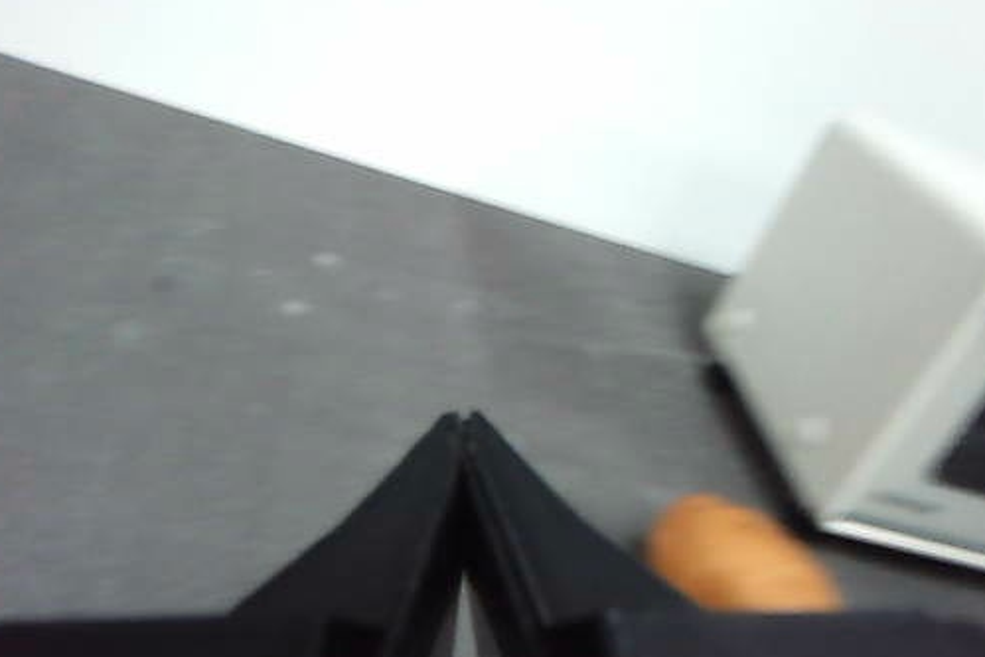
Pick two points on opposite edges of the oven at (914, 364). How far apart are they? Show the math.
Actual size: about 22.4 cm
Opposite edges: (870, 542), (964, 165)
Size in the image = sqrt((964 - 870)^2 + (542 - 165)^2) = 389 px
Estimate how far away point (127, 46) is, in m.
0.701
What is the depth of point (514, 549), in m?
0.089
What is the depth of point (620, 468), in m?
0.513
